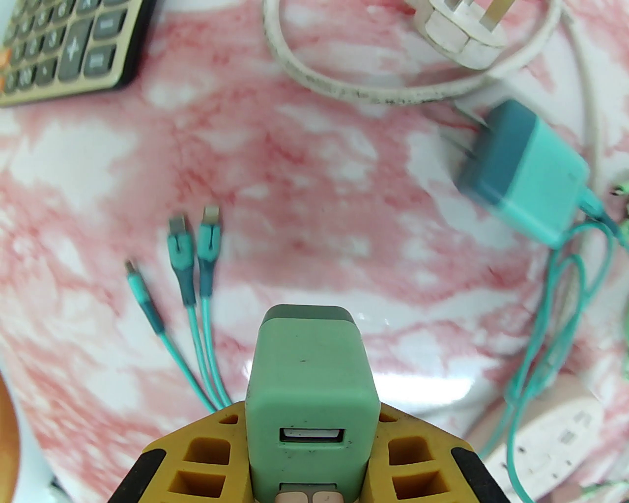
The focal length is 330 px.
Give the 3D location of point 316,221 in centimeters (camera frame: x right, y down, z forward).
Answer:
(0.5, -1.2, 13.1)

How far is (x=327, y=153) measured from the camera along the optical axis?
12.4 cm

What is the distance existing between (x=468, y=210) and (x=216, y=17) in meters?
0.14

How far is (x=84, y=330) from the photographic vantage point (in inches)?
6.16

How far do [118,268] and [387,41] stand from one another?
161 millimetres

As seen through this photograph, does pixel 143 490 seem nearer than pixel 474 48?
Yes

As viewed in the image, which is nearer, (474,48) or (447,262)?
(474,48)

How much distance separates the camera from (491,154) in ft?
0.32

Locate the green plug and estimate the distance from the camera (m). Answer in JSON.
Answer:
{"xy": [311, 374], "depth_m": 0.061}

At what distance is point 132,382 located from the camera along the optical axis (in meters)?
0.16

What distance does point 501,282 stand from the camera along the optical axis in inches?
5.05

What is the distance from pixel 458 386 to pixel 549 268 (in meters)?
0.07

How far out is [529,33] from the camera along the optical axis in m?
0.10

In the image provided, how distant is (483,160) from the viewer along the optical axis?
0.10 meters

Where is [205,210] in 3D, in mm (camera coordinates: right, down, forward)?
(-41, -18, 134)

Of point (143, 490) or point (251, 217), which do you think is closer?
point (143, 490)

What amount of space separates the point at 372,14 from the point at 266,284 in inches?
4.90

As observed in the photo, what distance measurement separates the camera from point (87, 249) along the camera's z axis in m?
0.14
